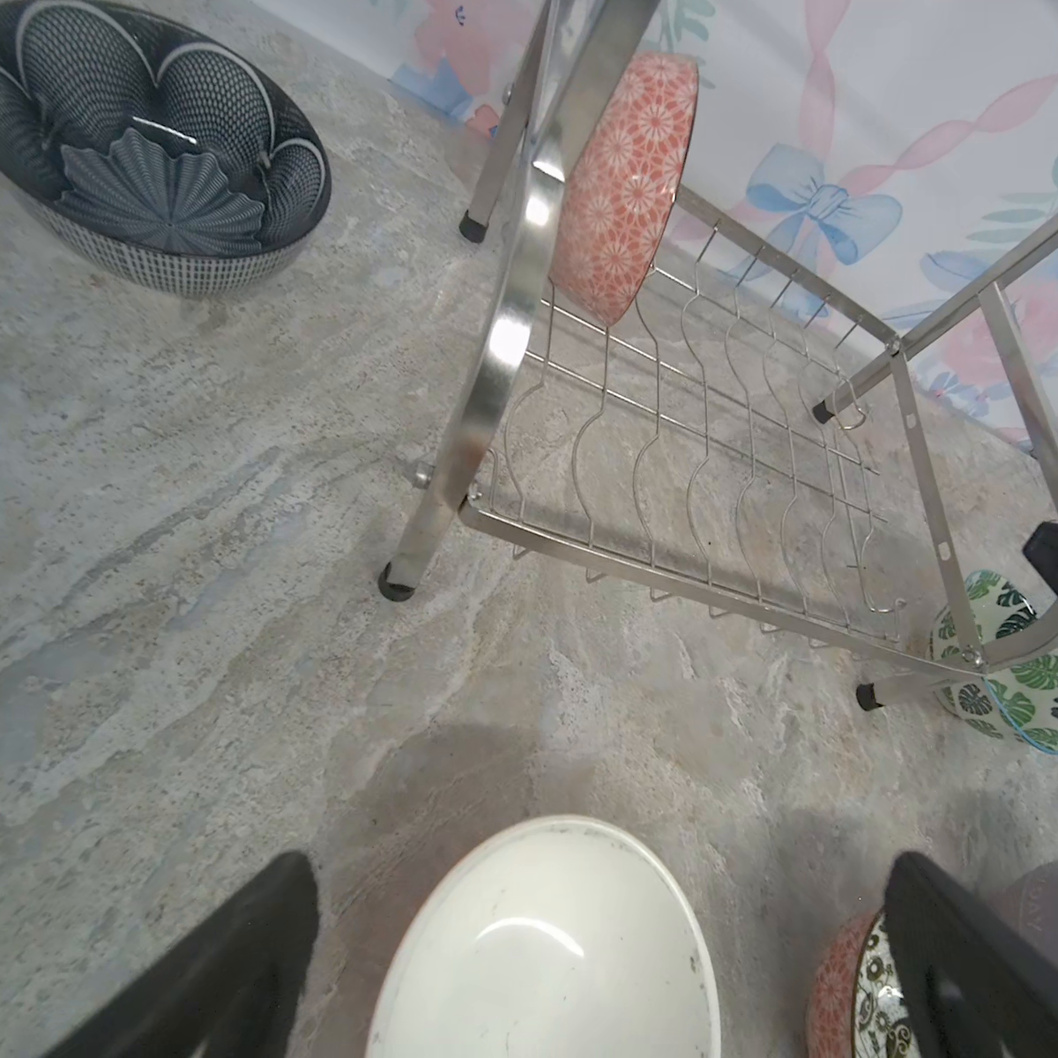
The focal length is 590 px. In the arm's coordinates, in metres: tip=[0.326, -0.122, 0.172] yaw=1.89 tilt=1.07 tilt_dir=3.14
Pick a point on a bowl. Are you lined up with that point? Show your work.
Bowl: at (554, 957)
Where the gripper would land if lowered vertically: (381, 897)
Offset right in the image ~ 0.068 m
Offset up in the image ~ -0.019 m
Image right, in the arm's axes = (cos(yaw), sin(yaw)) = (cos(1.89), sin(1.89)) = (-0.314, 0.949)
Image up, in the arm's axes = (-sin(yaw), cos(yaw)) = (-0.949, -0.314)
Move = offset right * image right + offset up * image up = 0.068 * (-0.314, 0.949) + (-0.019) * (-0.949, -0.314) = (-0.003, 0.070) m
New position = tip + move = (0.326, -0.122) + (-0.003, 0.070) = (0.323, -0.052) m
Length of the move = sqrt((-0.003)**2 + 0.070**2) = 0.070 m
Lined up (within 0.02 m)? 0.070 >= 0.02, so no
